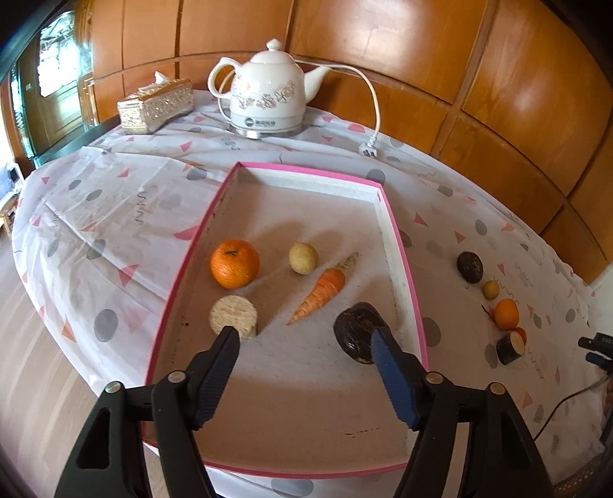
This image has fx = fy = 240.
Suppose a depth sensor's output is colored so far things are bright and near things are dark. Which of the white kettle or the small yellowish fruit at (303, 254) shows up darker?
the small yellowish fruit
Panning which way, right or left, would bring the tissue box at (148, 109) through the centre of the view before it exits?
left
Would it be accurate to say the carrot is farther from the camera than the white kettle?
no
If the picture were mirrored top-to-bottom, would the orange at (235, 260) then sit nearer the top edge than the white kettle?
yes
If you slide a sheet of paper down over the printed photo from its top edge, which of the small yellowish fruit at (303, 254) or the white kettle gets hidden first?
the white kettle
Which vertical line of a 3x3 composition grid lies closer to the tissue box at (148, 109): left or right?
left
